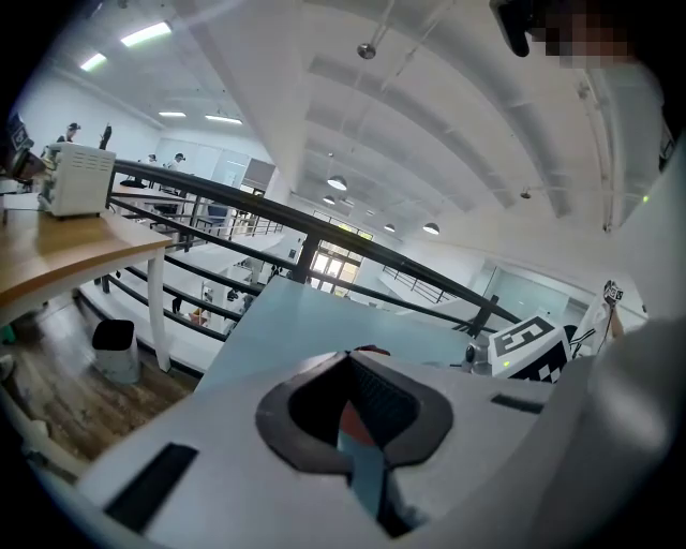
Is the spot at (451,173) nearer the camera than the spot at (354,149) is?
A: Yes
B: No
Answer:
A
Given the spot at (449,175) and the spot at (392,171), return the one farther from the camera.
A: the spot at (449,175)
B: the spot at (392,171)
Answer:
B
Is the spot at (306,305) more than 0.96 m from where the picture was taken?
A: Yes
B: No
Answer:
B
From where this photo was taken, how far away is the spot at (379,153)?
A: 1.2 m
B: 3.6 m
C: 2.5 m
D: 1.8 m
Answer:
B
